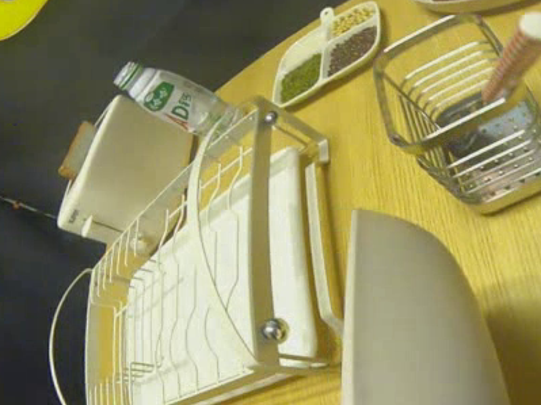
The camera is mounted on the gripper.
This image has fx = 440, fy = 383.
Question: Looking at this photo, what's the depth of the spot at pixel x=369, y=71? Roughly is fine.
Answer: 459 mm

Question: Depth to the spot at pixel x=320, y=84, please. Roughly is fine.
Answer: 484 mm

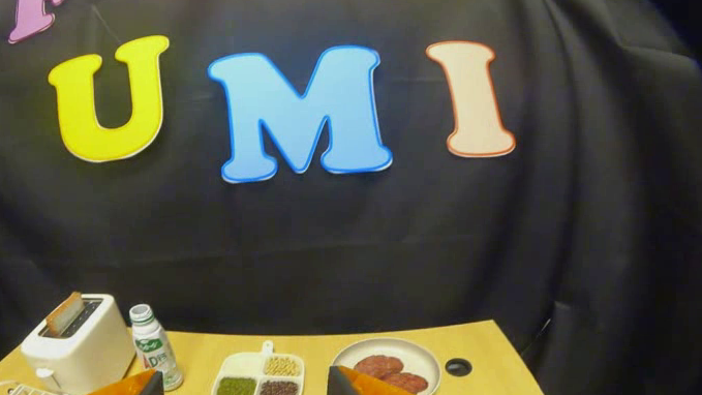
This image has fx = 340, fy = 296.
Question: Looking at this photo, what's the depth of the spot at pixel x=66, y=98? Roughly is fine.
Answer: 531 mm

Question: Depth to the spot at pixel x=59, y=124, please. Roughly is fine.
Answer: 539 mm

